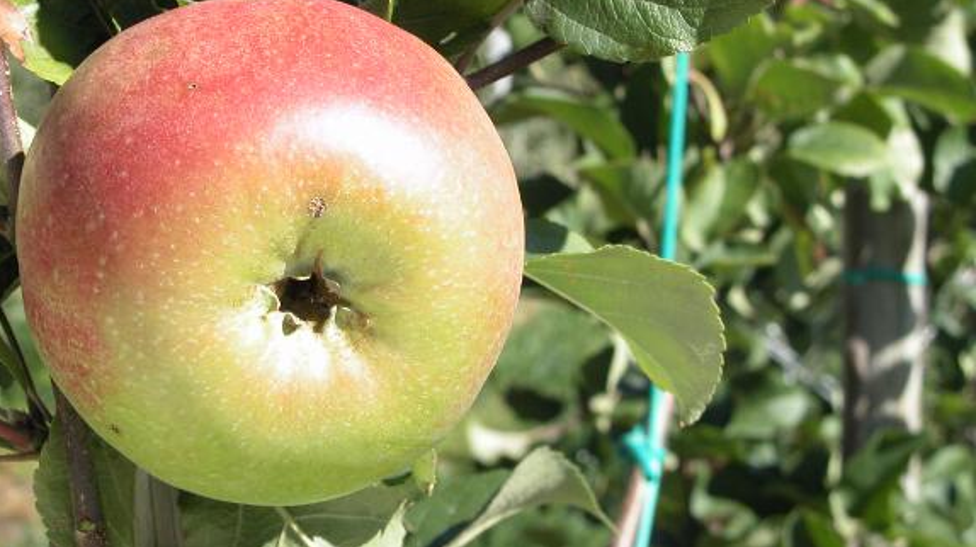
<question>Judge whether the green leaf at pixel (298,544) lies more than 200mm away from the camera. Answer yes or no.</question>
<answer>yes</answer>
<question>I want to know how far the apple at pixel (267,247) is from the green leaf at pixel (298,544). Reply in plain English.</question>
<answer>The 3D distance between the apple at pixel (267,247) and the green leaf at pixel (298,544) comes to 74mm.</answer>
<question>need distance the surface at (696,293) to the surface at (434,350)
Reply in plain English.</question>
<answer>The actual distance between the surface at (696,293) and the surface at (434,350) is close to 55mm.</answer>
